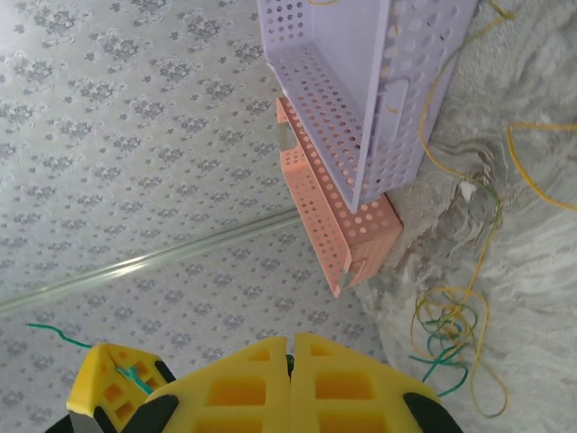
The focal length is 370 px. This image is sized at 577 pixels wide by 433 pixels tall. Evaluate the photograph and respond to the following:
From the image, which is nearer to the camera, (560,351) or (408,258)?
(560,351)

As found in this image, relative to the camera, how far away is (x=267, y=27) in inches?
21.10

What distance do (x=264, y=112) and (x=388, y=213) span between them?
373 millimetres

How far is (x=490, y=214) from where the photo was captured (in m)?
0.305

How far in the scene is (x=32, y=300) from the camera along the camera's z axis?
0.934 metres

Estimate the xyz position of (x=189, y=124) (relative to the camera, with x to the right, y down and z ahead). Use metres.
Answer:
(-0.190, -0.177, 0.699)

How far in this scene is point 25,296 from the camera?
93.1cm

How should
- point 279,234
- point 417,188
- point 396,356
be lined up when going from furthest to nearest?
point 279,234, point 396,356, point 417,188

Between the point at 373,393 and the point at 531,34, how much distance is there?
24.7 centimetres

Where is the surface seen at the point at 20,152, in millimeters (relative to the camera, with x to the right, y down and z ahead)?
(-469, -112, 627)

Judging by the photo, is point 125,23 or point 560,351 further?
point 125,23

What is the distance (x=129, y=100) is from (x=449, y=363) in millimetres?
636

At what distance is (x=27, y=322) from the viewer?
0.911 meters

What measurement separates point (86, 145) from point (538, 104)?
685 millimetres

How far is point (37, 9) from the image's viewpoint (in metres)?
0.478

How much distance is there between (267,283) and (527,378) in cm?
65.9

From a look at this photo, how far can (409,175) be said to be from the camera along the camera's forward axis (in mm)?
391

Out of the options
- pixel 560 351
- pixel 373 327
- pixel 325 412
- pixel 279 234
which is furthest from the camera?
pixel 279 234

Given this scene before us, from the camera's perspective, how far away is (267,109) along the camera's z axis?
73.1 centimetres

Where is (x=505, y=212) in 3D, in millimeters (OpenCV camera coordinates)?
(172, -3, 287)

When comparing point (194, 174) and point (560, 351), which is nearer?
point (560, 351)

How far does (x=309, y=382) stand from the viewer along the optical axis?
2.69 inches

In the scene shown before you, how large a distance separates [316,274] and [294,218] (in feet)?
0.580
